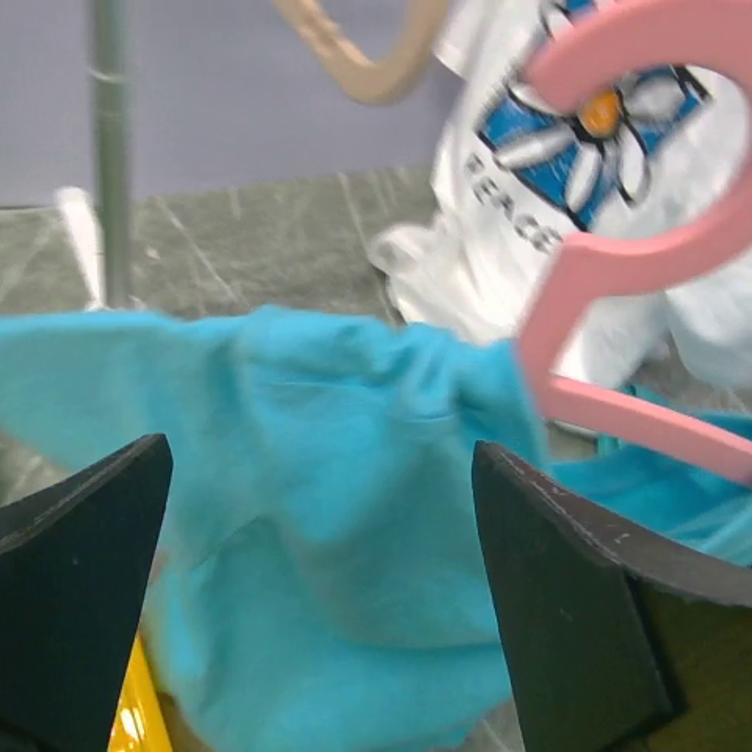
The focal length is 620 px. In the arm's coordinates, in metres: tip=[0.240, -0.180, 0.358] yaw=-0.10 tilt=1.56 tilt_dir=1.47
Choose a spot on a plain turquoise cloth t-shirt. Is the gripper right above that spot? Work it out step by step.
Plain turquoise cloth t-shirt: at (364, 549)
Where the gripper would land: (213, 718)
Error right in the image ≈ 0.037 m
Error up in the image ≈ 0.021 m
Image right, in the arm's axes = (cos(yaw), sin(yaw)) = (cos(-0.10), sin(-0.10)) = (0.995, -0.100)
Image up, in the arm's axes = (-sin(yaw), cos(yaw)) = (0.100, 0.995)
Move = error right × image right + error up × image up = 0.037 × (0.995, -0.100) + 0.021 × (0.100, 0.995) = (0.039, 0.017) m
New position = tip + move = (0.240, -0.180) + (0.039, 0.017) = (0.279, -0.163) m
Length of the move = √(0.039² + 0.017²) = 0.043 m
Lined up (within 0.02 m)? 0.043 ≥ 0.02, so no
